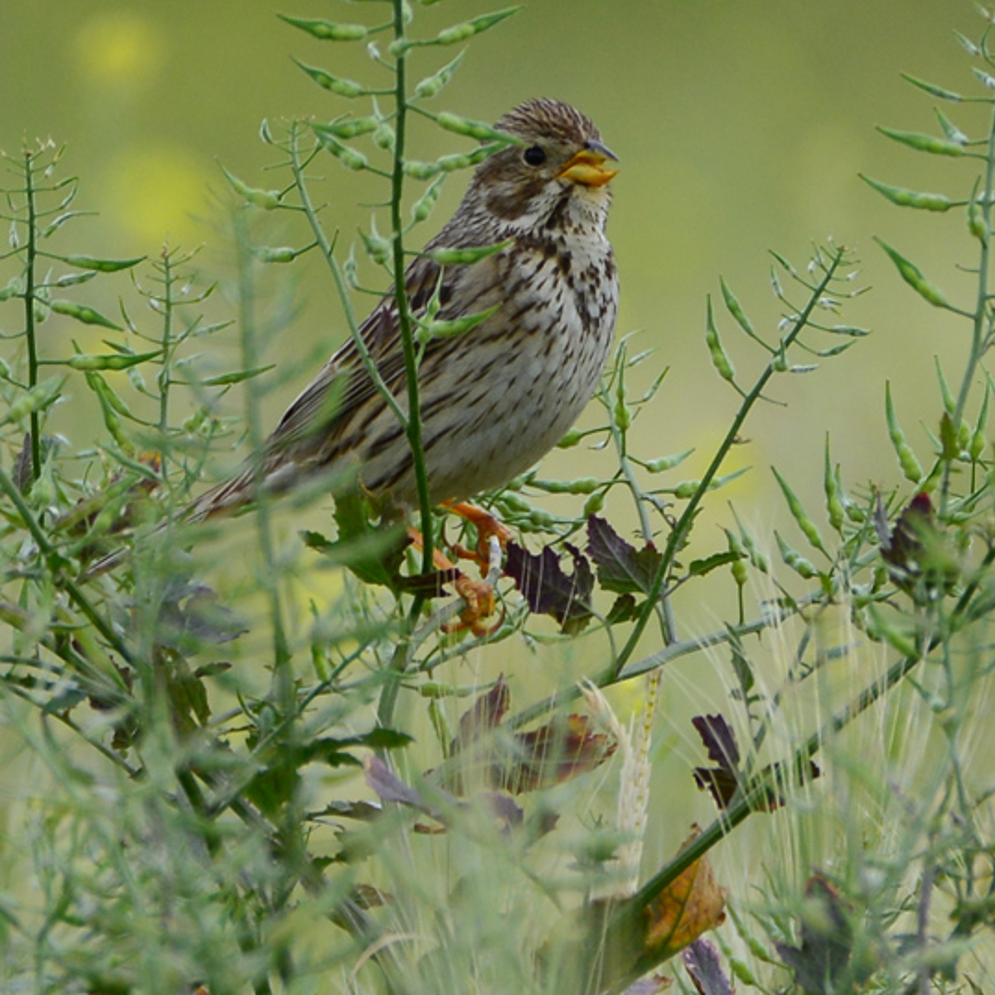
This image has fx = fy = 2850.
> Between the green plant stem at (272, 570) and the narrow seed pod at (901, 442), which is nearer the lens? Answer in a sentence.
Of the narrow seed pod at (901, 442) and the green plant stem at (272, 570), the one in front from the camera's view is the green plant stem.
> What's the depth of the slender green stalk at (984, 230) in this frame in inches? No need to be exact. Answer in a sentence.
From the lens, the slender green stalk at (984, 230) is about 33 inches away.
